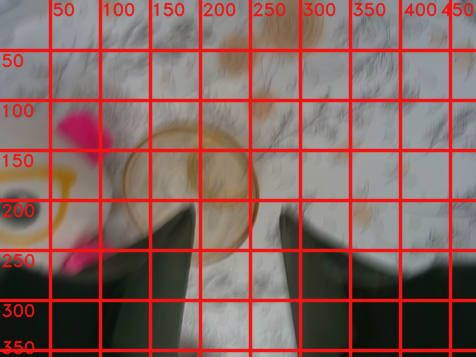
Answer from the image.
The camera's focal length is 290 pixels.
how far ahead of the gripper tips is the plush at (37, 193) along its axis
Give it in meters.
Still 0.026 m.

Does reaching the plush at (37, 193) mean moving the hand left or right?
Left, that's it.

